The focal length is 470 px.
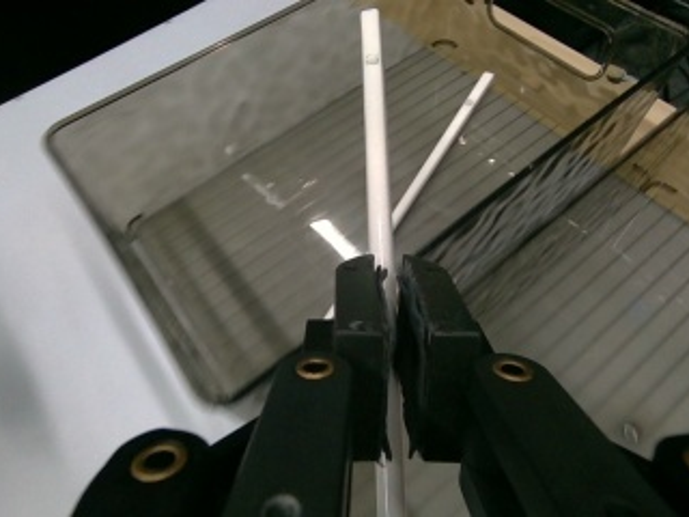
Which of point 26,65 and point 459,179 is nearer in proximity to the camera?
point 459,179

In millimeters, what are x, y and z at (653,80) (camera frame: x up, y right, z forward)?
(78, 136, 206)

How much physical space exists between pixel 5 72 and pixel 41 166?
0.116 meters

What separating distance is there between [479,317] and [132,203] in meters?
0.200

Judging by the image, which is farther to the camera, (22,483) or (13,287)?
(13,287)

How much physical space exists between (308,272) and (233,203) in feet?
0.219

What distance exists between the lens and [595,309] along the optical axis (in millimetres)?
231

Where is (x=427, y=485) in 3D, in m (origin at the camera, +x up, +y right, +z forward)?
(-0.096, 0.035, 0.197)

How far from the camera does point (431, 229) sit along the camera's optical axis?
10.23 inches

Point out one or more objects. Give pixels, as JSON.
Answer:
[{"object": "white stick", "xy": [375, 162]}]

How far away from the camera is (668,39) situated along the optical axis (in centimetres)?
22.0

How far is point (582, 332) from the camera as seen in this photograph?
0.226 m

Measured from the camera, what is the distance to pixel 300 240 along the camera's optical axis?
0.261 metres

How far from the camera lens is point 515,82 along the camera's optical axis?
0.984 ft

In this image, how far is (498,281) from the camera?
0.753ft

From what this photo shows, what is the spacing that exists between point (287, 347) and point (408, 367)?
151mm

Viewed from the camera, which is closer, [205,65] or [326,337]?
[326,337]

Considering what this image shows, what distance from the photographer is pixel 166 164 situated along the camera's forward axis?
26.3 centimetres
